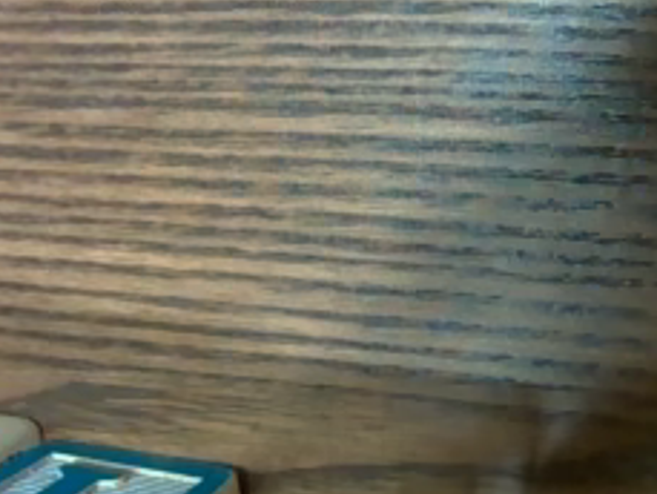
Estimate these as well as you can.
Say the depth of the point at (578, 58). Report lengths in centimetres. Maybe 8.8cm.
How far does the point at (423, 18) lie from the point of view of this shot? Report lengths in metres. That's 0.094m.
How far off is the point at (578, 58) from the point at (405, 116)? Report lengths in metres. The distance is about 0.019m.
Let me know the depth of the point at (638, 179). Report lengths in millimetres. That's 88mm.
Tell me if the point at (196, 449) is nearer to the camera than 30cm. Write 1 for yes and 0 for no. 1
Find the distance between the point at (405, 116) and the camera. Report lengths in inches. Roughly 3.8in from the viewpoint.
